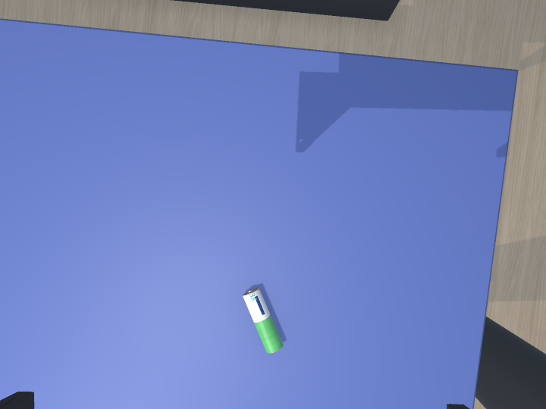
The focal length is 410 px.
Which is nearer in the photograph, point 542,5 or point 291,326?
point 291,326

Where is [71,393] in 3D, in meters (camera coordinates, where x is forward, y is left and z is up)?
(0.343, 0.168, -0.158)

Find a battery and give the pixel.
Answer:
(262, 320)

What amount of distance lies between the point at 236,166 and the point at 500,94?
21.5 cm

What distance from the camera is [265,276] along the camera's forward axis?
334 millimetres

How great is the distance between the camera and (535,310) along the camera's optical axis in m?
0.934

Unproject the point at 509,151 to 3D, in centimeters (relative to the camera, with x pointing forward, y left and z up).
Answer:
(92.5, -53.1, 11.9)

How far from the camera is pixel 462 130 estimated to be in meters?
0.324

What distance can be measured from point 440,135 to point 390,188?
58mm

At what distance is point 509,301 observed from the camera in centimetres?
93.5

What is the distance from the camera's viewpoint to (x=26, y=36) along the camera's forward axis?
33.5 centimetres

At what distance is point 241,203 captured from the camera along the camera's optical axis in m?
0.332

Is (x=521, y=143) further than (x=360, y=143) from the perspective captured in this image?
Yes

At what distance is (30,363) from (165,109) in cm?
24.0

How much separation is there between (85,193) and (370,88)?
24.6 centimetres

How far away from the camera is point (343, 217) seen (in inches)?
12.98

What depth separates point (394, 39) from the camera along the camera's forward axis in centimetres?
92.7
